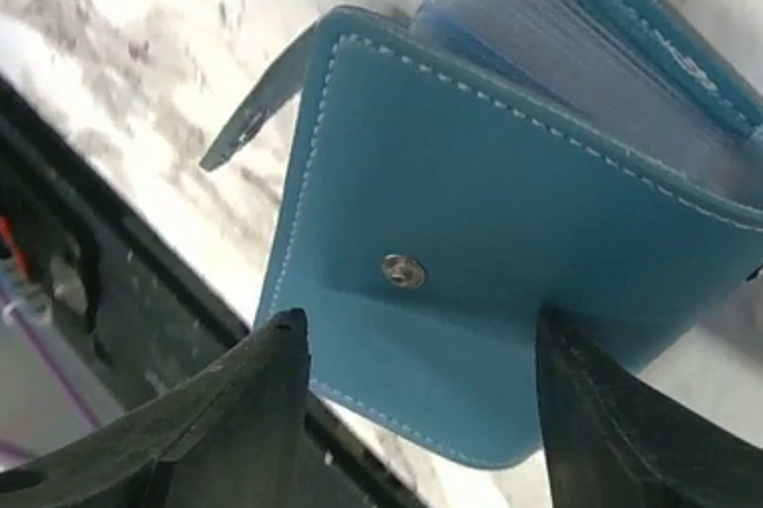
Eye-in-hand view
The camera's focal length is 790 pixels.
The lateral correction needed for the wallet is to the right.
